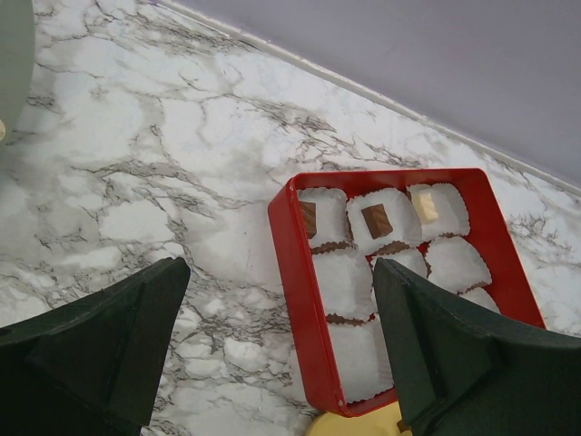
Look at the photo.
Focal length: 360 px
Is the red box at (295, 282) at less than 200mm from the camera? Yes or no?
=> No.
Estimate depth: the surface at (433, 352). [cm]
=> I'd say 8.9cm.
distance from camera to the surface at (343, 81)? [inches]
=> Close to 18.0in.
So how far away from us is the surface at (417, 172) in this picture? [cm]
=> It's 37.5cm away.
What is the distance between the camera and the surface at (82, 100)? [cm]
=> I'd say 32.4cm.
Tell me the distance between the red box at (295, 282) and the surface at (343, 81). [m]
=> Around 0.284m, point to point.
